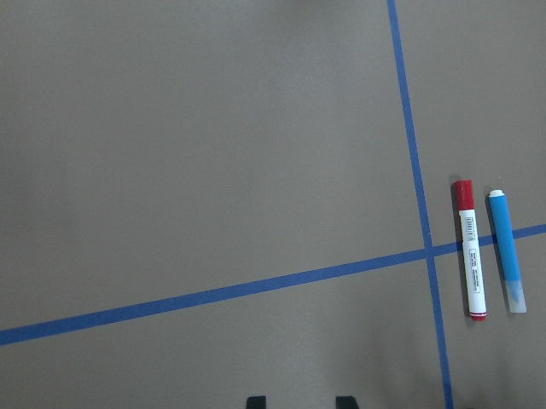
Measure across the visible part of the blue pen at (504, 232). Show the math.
Real span ≈ 13.2 cm
Opposite edges: (496, 190), (519, 312)
Span in the image = √((519 − 496)² + (312 − 190)²) = 124 px
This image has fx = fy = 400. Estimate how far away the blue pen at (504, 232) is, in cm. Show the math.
Depth = focal length × real span ÷ span in the image = 400 × 13.2 ÷ 124 = 42.6 cm
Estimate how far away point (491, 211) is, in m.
0.428
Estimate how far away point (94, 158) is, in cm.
29.1
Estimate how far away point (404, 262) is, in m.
0.384
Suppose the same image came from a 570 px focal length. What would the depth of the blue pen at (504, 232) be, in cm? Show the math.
Depth = focal length × real span ÷ span in the image = 570 × 13.2 ÷ 124 = 60.7 cm
